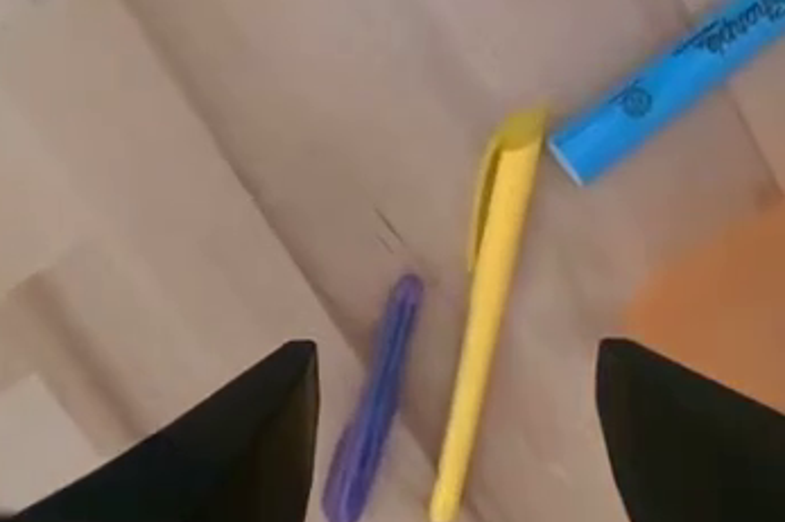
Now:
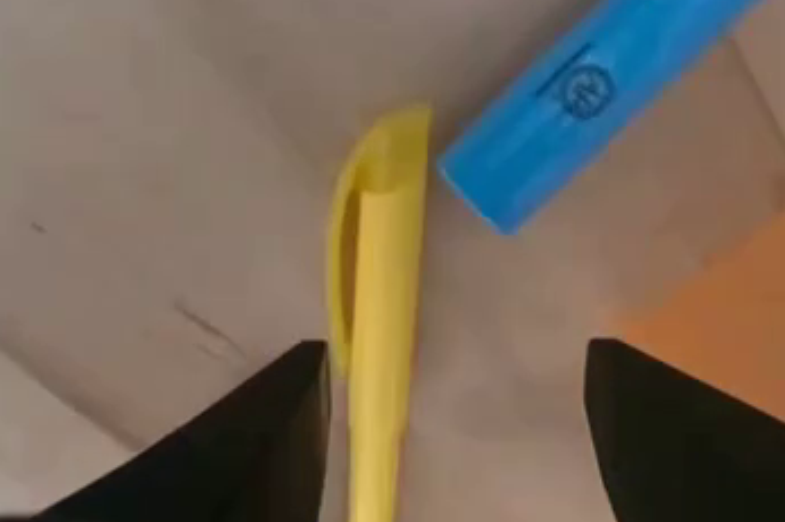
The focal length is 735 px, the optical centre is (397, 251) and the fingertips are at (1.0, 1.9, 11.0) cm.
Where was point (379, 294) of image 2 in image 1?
[502, 221]
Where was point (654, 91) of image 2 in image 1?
[679, 111]
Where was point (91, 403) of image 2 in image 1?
[309, 269]
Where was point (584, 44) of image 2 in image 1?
[639, 77]
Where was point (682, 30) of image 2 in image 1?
[694, 77]
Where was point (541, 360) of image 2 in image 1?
[595, 286]
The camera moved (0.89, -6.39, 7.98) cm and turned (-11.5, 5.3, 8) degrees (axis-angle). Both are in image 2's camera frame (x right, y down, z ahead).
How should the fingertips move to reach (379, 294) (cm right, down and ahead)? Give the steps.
Same point in image 1: (502, 221)
Lens distortion: small
Without the rotation = (502, 221) rotated by (11.5, -5.3, -8) degrees = (420, 61)
Disparity in y = 61 - 294 = -233 px
Pixels from centre = 61 - 251 = -190 px
Depth = (focal length * move down - pixels from centre * move ahead) / disparity = (735 * (-6.39) - (-190) * 7.98) / (-233) = (-4696.65 - (-1516.2)) / (-233) = -3180.45 / (-233) = 13.6 cm
Right of the camera = (x - centre x) * depth / focal length = (379 - 397) * 13.6 / 735 = -0.3 cm
Down from the camera = (y - centre y) * depth / focal length = (294 - 251) * 13.6 / 735 = 0.8 cm
From the fingertips = (right, down, depth) - fingertips = (-0.3, 0.8, 13.6) - (1.0, 1.9, 11.0) = (-1.3, -1.1, 2.6) cm
Between the fingers? no
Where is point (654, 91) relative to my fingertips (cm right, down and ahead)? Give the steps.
Same point in image 1: (679, 111)
Lens distortion: small
Without the rotation = (679, 111) rotated by (11.5, -5.3, -8) degrees = (586, -79)
Disparity in y = -79 - 91 = -170 px
Pixels from centre = -79 - 251 = -330 px
Depth = (focal length * move down - pixels from centre * move ahead) / disparity = (735 * (-6.39) - (-330) * 7.98) / (-170) = (-4696.65 - (-2633.4)) / (-170) = -2063.25 / (-170) = 12.1 cm
Right of the camera = (x - centre x) * depth / focal length = (654 - 397) * 12.1 / 735 = 4.2 cm
Down from the camera = (y - centre y) * depth / focal length = (91 - 251) * 12.1 / 735 = -2.6 cm
From the fingertips = (right, down, depth) - fingertips = (4.2, -2.6, 12.1) - (1.0, 1.9, 11.0) = (3.2, -4.5, 1.1) cm
Between the fingers? no
